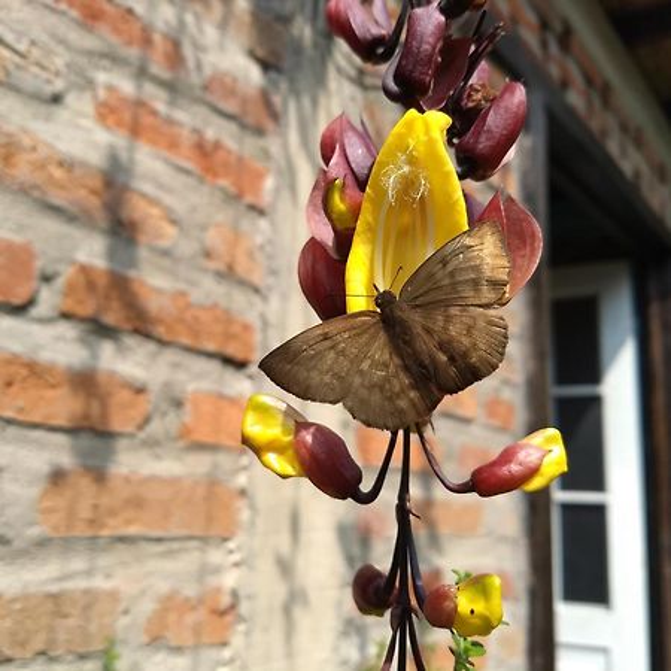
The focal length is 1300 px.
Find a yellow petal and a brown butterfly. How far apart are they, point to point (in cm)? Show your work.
Yellow petal: pixel (404, 208), depth ≈ 24.7 cm
Brown butterfly: pixel (409, 339), depth ≈ 22.6 cm
Gap in the image plane ≈ 2.5 cm
Depth gap = 24.7 - 22.6 = 2.1 cm
Total distance = √(gap in the image plane² + depth gap²) = √(2.5² + 2.1²) = 3.3 cm
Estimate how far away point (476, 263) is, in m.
0.230
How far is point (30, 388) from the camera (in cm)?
34.3
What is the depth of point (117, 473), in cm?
36.6
